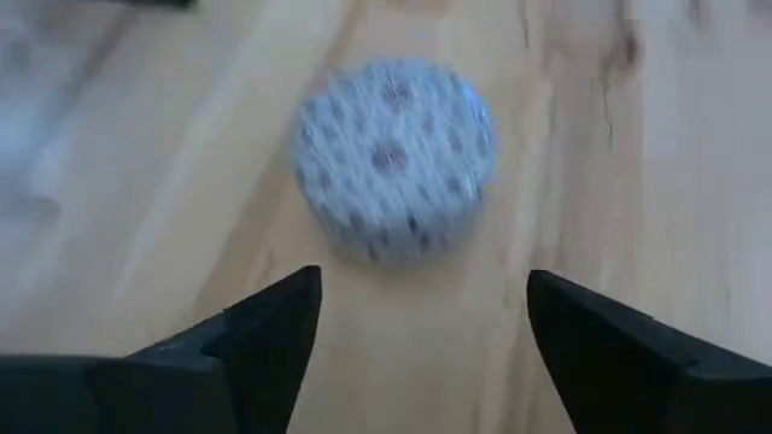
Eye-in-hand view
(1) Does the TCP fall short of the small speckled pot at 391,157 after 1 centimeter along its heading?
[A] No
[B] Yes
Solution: [B] Yes
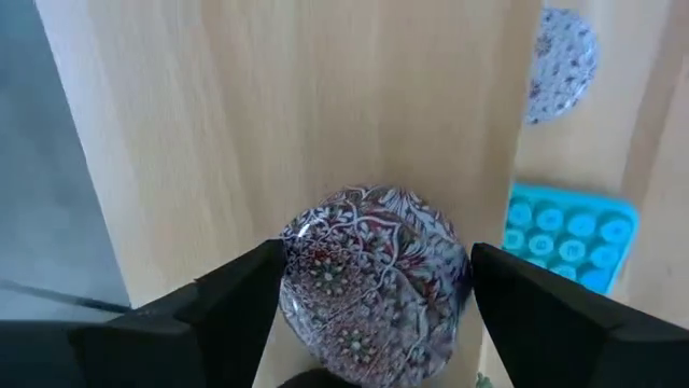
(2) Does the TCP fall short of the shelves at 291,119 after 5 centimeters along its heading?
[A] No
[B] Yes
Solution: [A] No
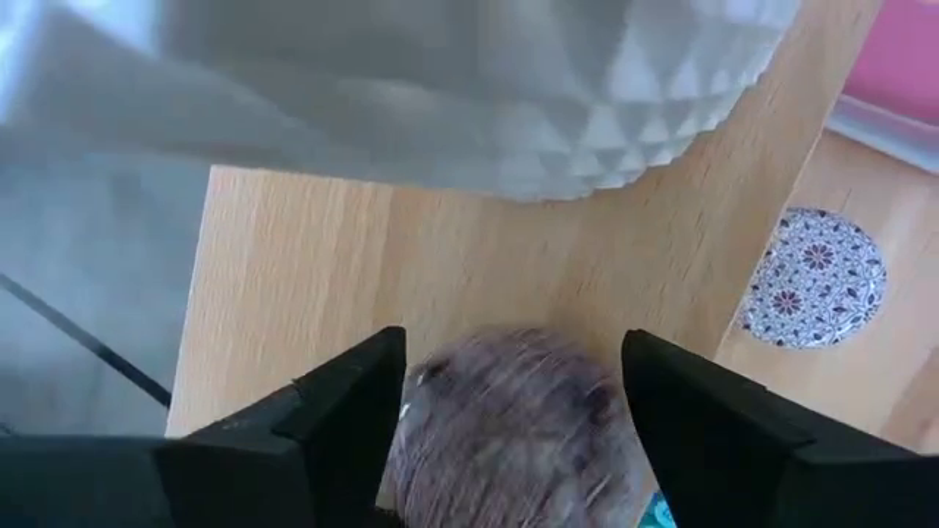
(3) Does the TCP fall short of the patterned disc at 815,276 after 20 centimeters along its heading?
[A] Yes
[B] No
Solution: [B] No
